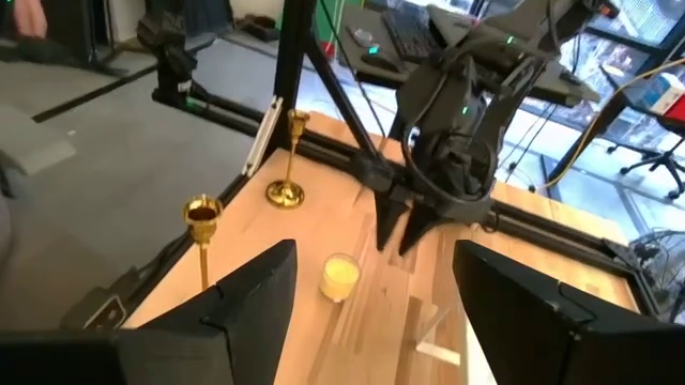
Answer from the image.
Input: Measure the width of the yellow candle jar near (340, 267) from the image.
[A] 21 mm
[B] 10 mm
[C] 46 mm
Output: C
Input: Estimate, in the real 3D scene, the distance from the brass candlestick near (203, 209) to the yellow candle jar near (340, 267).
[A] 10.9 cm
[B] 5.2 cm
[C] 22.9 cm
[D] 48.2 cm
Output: C
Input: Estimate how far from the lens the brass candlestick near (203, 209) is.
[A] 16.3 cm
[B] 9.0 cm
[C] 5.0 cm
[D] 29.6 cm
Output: D
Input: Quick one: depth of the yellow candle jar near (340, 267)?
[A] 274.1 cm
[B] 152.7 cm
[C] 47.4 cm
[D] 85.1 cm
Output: C
